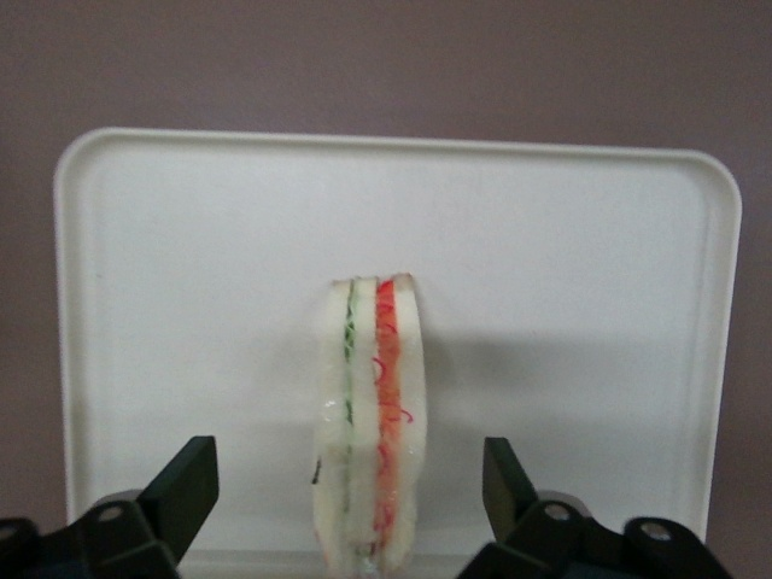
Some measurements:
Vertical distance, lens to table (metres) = 0.271
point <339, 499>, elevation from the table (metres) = 0.066
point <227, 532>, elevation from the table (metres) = 0.000
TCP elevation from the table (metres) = 0.113
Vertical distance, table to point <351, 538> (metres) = 0.067
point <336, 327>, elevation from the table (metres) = 0.030
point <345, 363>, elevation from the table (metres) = 0.046
